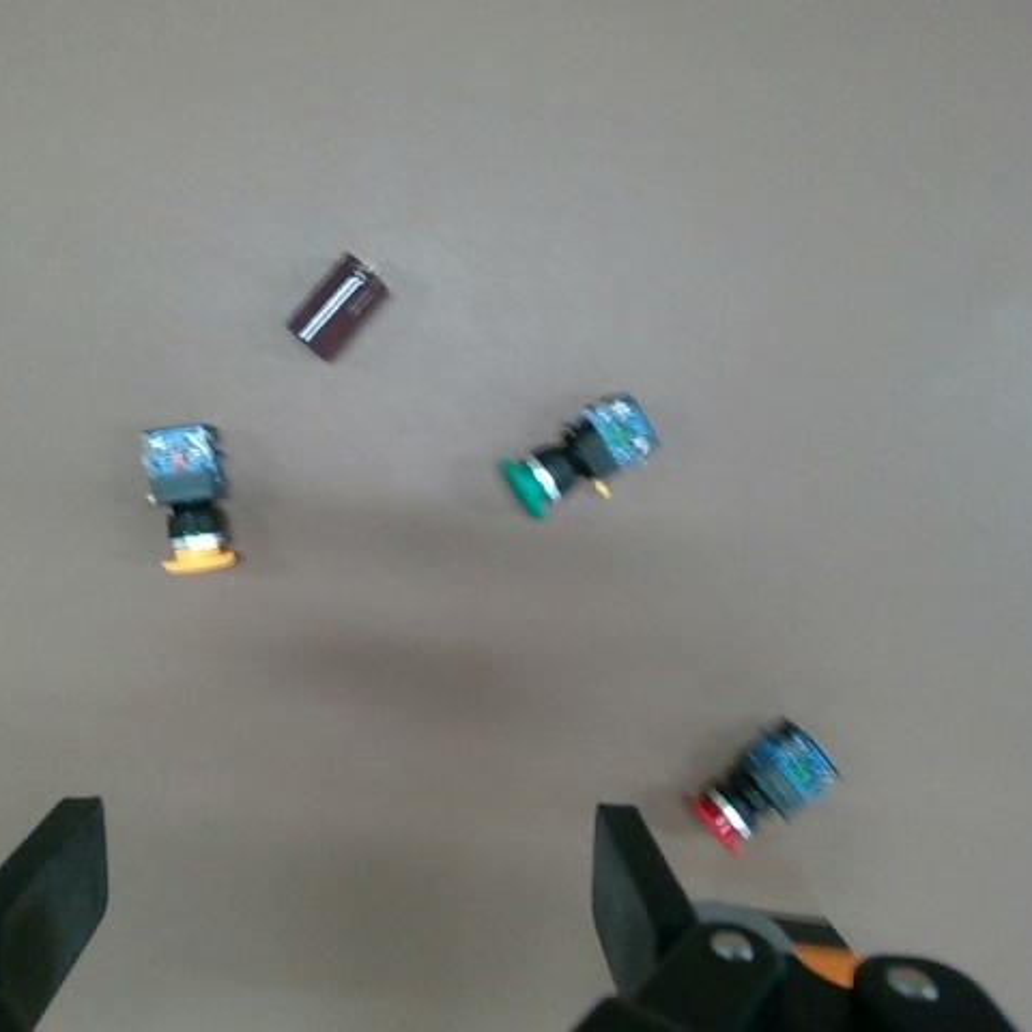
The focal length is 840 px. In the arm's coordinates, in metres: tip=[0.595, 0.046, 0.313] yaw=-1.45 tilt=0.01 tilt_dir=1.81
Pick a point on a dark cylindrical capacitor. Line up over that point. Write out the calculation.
Dark cylindrical capacitor: at (351, 291)
Going straight down, the gripper lands at: (395, 558)
Offset right in the image ≈ -0.021 m
Offset up in the image ≈ 0.146 m
Image right, in the arm's axes = (cos(yaw), sin(yaw)) = (cos(-1.45), sin(-1.45)) = (0.121, -0.993)
Image up, in the arm's axes = (-sin(yaw), cos(yaw)) = (0.993, 0.121)
Move = offset right × image right + offset up × image up = -0.021 × (0.121, -0.993) + 0.146 × (0.993, 0.121) = (0.142, 0.039) m
New position = tip + move = (0.595, 0.046) + (0.142, 0.039) = (0.737, 0.085) m
Length of the move = √(0.142² + 0.039²) = 0.147 m
Lined up before moving (within 0.02 m)? 0.147 ≥ 0.02, so no
